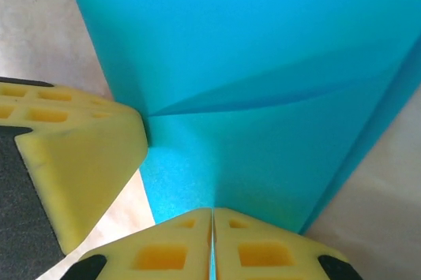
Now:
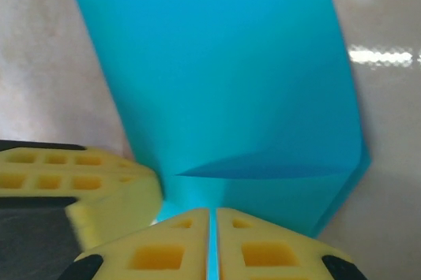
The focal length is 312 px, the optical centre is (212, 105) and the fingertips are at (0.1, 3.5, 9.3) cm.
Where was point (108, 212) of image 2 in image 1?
[76, 148]
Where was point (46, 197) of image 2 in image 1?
out of view
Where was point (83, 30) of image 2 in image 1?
out of view
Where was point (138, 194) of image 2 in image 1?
[115, 132]
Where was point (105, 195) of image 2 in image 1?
[69, 129]
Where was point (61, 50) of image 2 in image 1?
out of view
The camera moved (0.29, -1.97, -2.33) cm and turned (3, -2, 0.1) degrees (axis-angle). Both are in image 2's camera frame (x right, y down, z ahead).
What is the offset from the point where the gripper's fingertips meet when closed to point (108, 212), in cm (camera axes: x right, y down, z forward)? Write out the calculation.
Match in image 1: (76, 148)
Lens distortion: small
Without the rotation = (76, 148) rotated by (-3, 2, -0.1) degrees = (88, 164)
Disparity in y = 164 - 212 = -48 px
Pixels from centre = 164 - 105 = 59 px
Depth = (focal length * move down - pixels from centre * move ahead) / disparity = (312 * (-1.97) - 59 * (-2.33)) / (-48) = (-614.64 - (-137.47)) / (-48) = -477.17 / (-48) = 9.9 cm
Right of the camera = (x - centre x) * depth / focal length = (108 - 212) * 9.9 / 312 = -3.3 cm
Down from the camera = (y - centre y) * depth / focal length = (212 - 105) * 9.9 / 312 = 3.4 cm
Offset = (right, down, depth) - fingertips = (-3.3, 3.4, 9.9) - (0.1, 3.5, 9.3) = (-3.4, -0.1, 0.6) cm
Would closing now pinch that exact spot? maybe
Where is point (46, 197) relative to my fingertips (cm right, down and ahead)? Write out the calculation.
Match in image 1: out of view, so can't triangulate
Estimated depth ~ 9.2 cm
Right of the camera = (x - centre x) * depth / focal length = (46 - 212) * 9.2 / 312 = -4.9 cm
Down from the camera = (y - centre y) * depth / focal length = (197 - 105) * 9.2 / 312 = 2.7 cm
Offset = (right, down, depth) - fingertips = (-4.9, 2.7, 9.2) - (0.1, 3.5, 9.3) = (-5.0, -0.8, -0.1) cm
Would closing now pinch that exact spot? maybe
